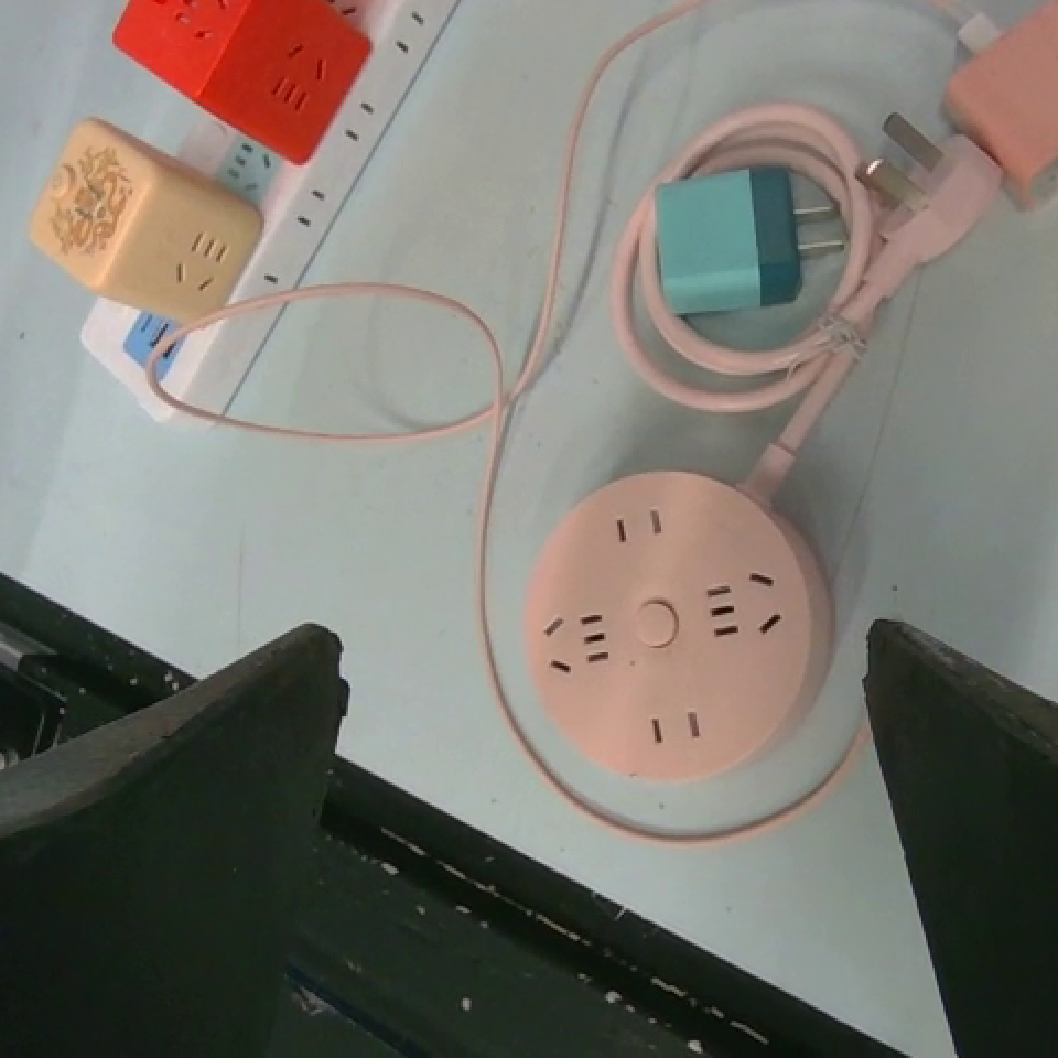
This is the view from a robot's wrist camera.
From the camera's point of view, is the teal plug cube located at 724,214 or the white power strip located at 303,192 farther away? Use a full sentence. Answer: As for the white power strip located at 303,192 and the teal plug cube located at 724,214, the farther away is the white power strip.
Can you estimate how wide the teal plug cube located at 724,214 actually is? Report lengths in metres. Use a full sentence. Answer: The teal plug cube located at 724,214 is roughly 0.044 m across.
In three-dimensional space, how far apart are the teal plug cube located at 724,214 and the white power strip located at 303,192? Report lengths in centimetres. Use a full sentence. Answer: The vector from the teal plug cube located at 724,214 to the white power strip located at 303,192 has a length of 19.4 cm.
